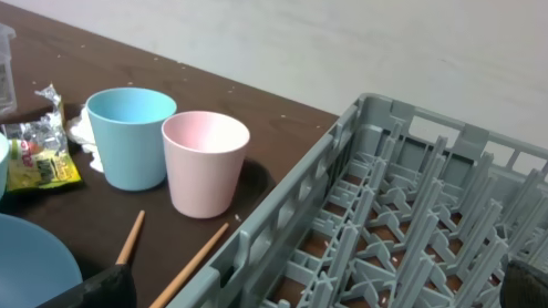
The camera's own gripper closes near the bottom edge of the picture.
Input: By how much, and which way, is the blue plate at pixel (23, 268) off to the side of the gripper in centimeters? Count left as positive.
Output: 19.3
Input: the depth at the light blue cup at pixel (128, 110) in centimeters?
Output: 35.7
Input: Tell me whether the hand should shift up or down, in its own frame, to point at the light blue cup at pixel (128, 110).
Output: down
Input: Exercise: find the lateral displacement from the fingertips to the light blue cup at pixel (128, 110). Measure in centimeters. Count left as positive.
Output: 19.1
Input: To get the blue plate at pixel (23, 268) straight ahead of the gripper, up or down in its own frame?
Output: down
